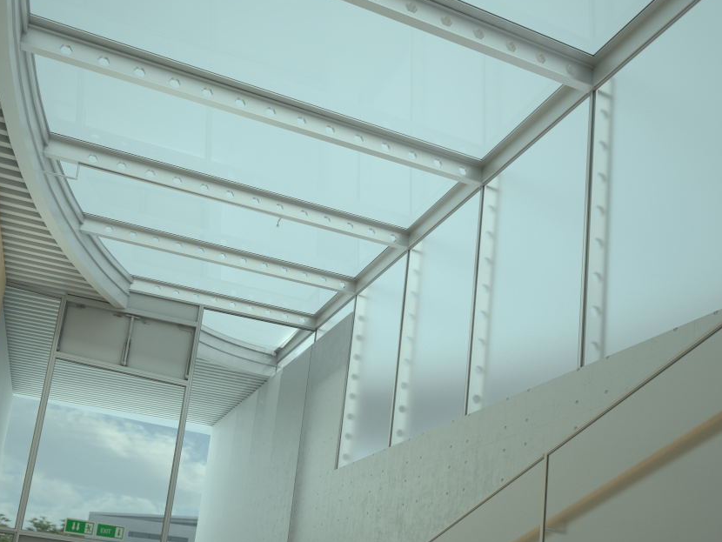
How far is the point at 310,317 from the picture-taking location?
12745mm

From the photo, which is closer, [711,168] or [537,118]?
[711,168]

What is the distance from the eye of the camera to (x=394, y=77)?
732 centimetres

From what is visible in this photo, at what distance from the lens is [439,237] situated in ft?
29.7

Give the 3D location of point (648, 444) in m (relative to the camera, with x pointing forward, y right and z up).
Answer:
(2.74, 1.09, -0.64)

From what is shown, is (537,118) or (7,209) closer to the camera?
(537,118)

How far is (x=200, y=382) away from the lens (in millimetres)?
11521

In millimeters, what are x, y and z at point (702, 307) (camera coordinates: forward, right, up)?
(4884, 2193, -239)

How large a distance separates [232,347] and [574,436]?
9335 millimetres

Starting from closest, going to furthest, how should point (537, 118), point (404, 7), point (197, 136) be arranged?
point (404, 7) < point (537, 118) < point (197, 136)

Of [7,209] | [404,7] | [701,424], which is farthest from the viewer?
[7,209]

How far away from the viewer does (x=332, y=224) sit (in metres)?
9.50

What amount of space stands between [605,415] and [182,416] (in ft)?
29.9

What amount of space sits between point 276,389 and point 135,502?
2.90m

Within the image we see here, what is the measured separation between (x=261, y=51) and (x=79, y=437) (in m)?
6.23

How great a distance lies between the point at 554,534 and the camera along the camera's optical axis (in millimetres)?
3037

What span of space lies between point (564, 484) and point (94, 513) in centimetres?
880

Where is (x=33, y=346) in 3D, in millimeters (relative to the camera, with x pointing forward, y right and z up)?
(10735, -4733, -1069)

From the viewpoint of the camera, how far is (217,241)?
10469 millimetres

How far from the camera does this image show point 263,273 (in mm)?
10803

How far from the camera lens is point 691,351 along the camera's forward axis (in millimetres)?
2720

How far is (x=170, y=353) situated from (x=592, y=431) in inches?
370

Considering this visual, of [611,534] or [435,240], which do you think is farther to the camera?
[435,240]
